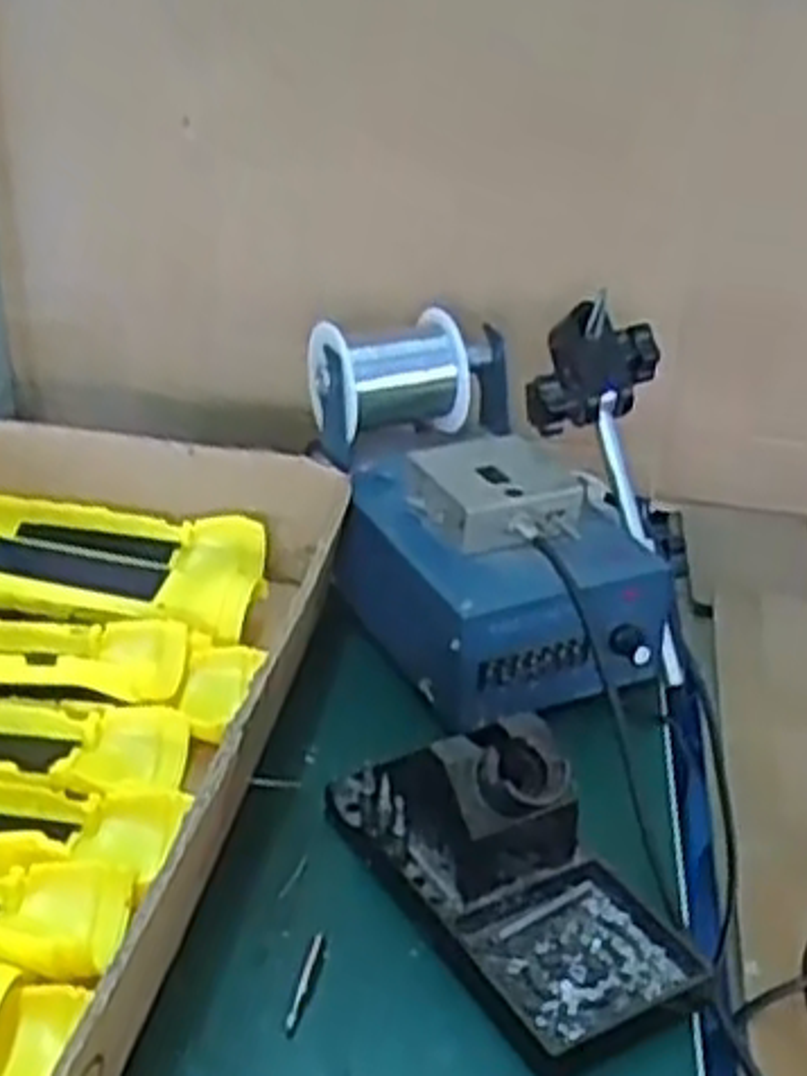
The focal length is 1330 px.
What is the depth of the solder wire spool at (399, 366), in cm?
70.1
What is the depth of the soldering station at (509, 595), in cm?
64.2
